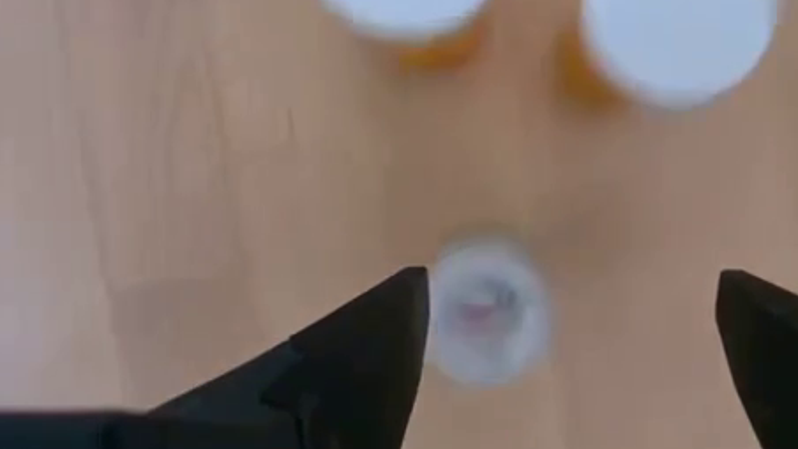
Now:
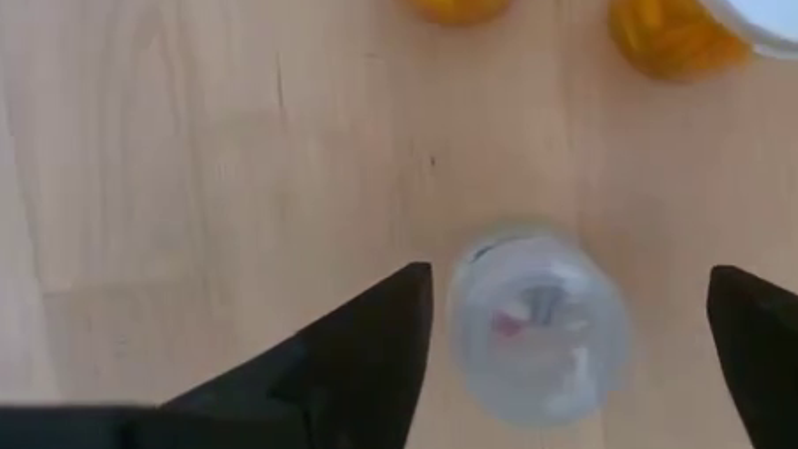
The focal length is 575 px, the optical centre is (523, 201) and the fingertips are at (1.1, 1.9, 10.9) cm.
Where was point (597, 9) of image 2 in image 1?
[547, 54]
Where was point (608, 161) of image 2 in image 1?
[557, 177]
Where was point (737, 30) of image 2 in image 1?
[631, 86]
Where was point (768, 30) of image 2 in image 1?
[654, 84]
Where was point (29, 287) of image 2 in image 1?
[96, 284]
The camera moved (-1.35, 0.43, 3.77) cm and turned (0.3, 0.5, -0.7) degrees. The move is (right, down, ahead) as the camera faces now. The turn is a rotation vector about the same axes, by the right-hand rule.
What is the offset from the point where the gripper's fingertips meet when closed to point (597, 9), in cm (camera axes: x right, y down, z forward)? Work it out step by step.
In image 1: (547, 54)
Lens distortion: small
Without the rotation = (547, 54) rotated by (-0.3, -0.5, 0.7) degrees = (544, 58)
Disparity in x = 544 - 597 = -53 px
Pixels from centre = 544 - 523 = 21 px
Depth = (focal length * move right - pixels from centre * move ahead) / disparity = (575 * (-1.35) - 21 * 3.77) / (-53) = (-776.25 - 79.17) / (-53) = -855.42 / (-53) = 16.1 cm
Right of the camera = (x - centre x) * depth / focal length = (597 - 523) * 16.1 / 575 = 2.1 cm
Down from the camera = (y - centre y) * depth / focal length = (9 - 201) * 16.1 / 575 = -5.4 cm
From the fingertips = (right, down, depth) - fingertips = (2.1, -5.4, 16.1) - (1.1, 1.9, 10.9) = (1.0, -7.3, 5.2) cm
Between the fingers? no
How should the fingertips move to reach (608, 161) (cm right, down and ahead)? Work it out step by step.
In image 1: (557, 177)
Lens distortion: small
Without the rotation = (557, 177) rotated by (-0.3, -0.5, 0.7) degrees = (552, 180)
Disparity in x = 552 - 608 = -56 px
Pixels from centre = 552 - 523 = 29 px
Depth = (focal length * move right - pixels from centre * move ahead) / disparity = (575 * (-1.35) - 29 * 3.77) / (-56) = (-776.25 - 109.33) / (-56) = -885.58 / (-56) = 15.8 cm
Right of the camera = (x - centre x) * depth / focal length = (608 - 523) * 15.8 / 575 = 2.3 cm
Down from the camera = (y - centre y) * depth / focal length = (161 - 201) * 15.8 / 575 = -1.1 cm
From the fingertips = (right, down, depth) - fingertips = (2.3, -1.1, 15.8) - (1.1, 1.9, 10.9) = (1.2, -3.0, 4.9) cm
Between the fingers? no
